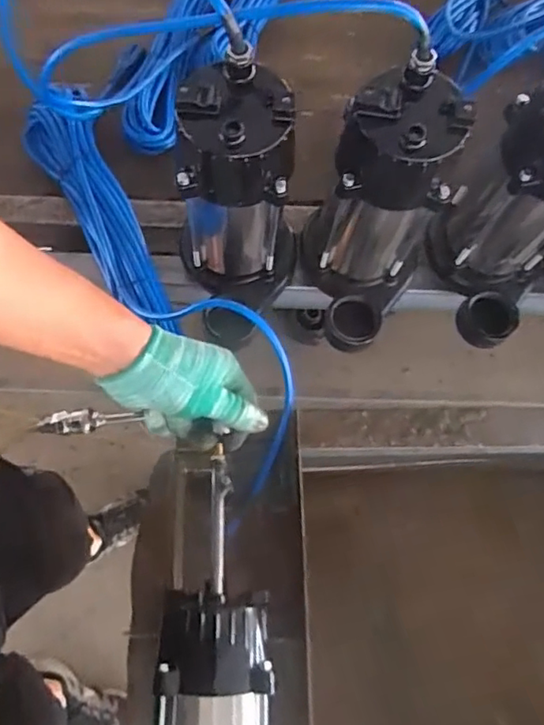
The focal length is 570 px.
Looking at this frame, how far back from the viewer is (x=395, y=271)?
570 mm

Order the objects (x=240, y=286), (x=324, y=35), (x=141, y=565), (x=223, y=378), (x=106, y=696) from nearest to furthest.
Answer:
(x=223, y=378) < (x=141, y=565) < (x=240, y=286) < (x=324, y=35) < (x=106, y=696)

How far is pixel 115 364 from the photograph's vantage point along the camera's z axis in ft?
1.430

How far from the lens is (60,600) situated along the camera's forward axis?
1219mm

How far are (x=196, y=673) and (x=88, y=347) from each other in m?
0.252

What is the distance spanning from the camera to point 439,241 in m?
0.613

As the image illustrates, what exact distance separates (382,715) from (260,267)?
0.552 metres

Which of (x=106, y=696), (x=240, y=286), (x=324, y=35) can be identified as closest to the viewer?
(x=240, y=286)

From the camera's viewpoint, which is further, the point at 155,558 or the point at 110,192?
the point at 110,192

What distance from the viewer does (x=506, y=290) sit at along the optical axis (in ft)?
1.969

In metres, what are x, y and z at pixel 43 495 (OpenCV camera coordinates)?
(-0.286, 0.166, 0.706)

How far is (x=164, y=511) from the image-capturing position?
0.548 meters

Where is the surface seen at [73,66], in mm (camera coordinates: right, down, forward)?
(-251, -374, 693)

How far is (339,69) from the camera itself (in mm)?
690

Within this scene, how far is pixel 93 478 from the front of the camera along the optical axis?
1.309 metres

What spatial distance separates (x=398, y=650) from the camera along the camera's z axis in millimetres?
739

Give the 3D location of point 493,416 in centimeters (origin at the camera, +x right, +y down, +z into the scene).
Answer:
(22.6, 5.5, 59.0)

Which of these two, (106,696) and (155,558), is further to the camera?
(106,696)

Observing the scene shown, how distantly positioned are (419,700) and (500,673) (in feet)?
0.347

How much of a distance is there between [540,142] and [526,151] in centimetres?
1.3

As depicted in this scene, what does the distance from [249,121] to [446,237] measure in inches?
11.27

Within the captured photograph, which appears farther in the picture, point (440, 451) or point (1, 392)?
point (1, 392)

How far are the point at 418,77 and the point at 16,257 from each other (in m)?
0.315
